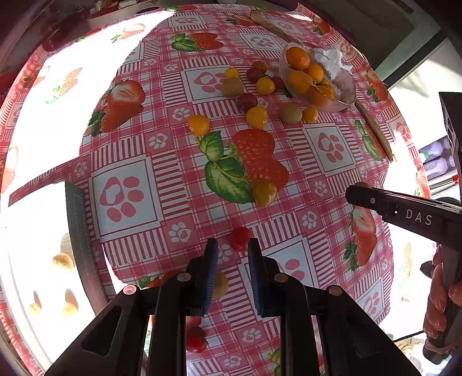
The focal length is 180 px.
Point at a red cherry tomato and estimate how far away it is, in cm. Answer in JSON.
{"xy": [239, 237], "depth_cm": 14.7}
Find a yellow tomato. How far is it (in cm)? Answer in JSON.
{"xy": [198, 123], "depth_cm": 15.7}
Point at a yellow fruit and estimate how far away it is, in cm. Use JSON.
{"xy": [265, 86], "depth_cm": 18.6}
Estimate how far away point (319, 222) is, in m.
0.18
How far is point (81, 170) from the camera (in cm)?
14.0
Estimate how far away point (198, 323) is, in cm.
13.4
